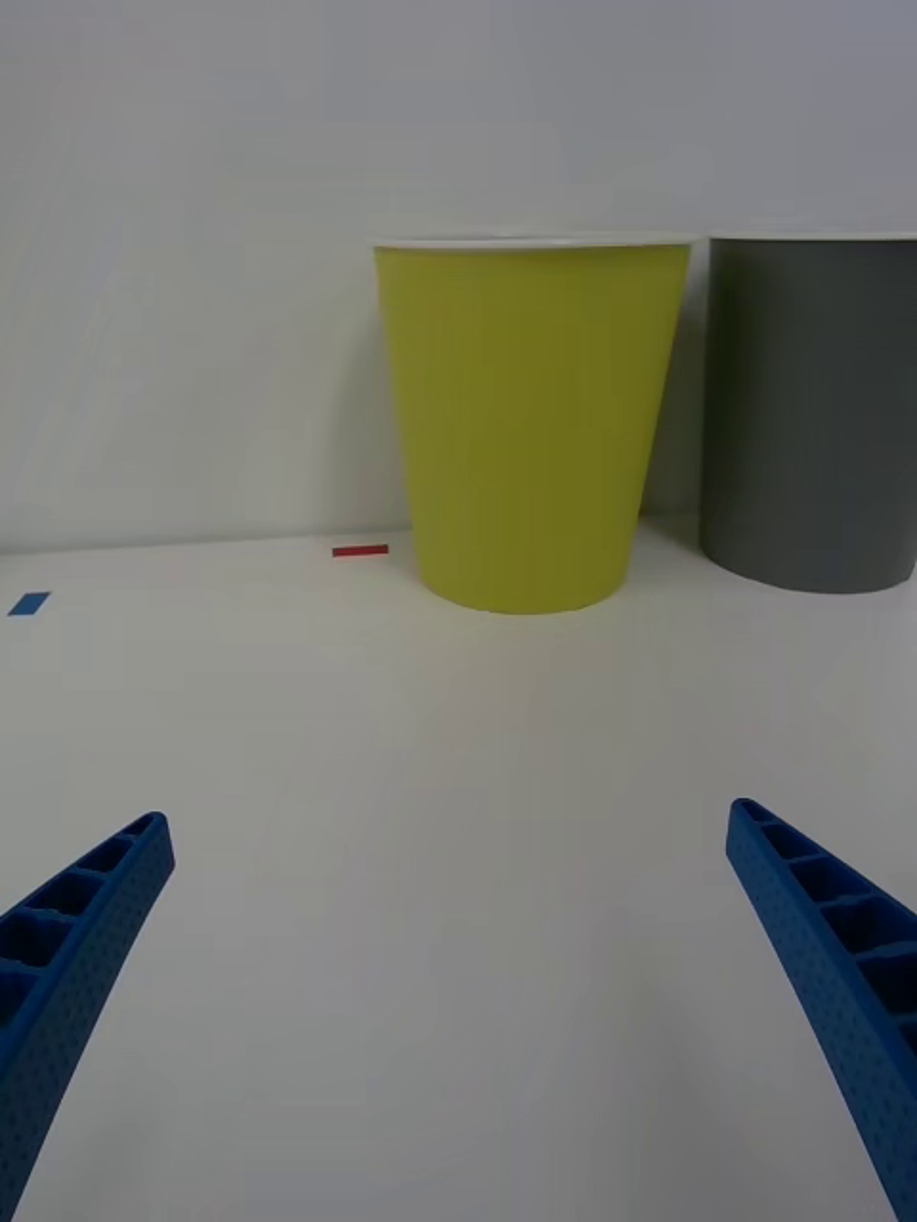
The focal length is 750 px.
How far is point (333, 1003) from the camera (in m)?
0.259
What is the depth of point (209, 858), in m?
0.320
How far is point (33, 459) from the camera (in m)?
0.588
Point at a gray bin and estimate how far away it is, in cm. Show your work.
Position in the image: (810, 426)
Edges: (809, 241), (809, 589)
Size in pixels = 589 − 241 = 348 px
Actual size ≈ 22.5 cm
Distance from the camera = focal length × actual size ÷ size in pixels = 750 × 22.5 ÷ 348 = 48.5 cm
